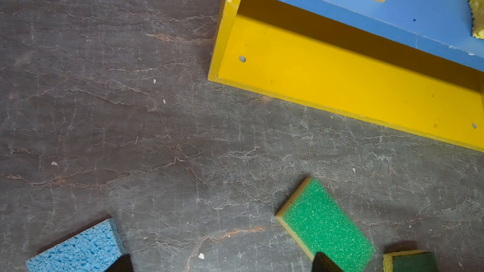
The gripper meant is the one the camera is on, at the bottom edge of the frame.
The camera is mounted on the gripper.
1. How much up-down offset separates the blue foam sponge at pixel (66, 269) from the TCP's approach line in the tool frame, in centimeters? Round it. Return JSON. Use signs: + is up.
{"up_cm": -10}
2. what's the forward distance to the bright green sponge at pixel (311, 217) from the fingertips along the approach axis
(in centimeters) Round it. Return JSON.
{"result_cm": 13}
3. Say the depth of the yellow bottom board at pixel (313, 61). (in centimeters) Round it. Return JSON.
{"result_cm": 31}
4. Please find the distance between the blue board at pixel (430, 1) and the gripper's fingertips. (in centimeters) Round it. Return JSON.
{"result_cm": 28}
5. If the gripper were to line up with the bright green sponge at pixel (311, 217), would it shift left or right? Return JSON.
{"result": "right"}
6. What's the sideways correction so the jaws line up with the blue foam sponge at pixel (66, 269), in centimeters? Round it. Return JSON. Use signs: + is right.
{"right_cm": -15}
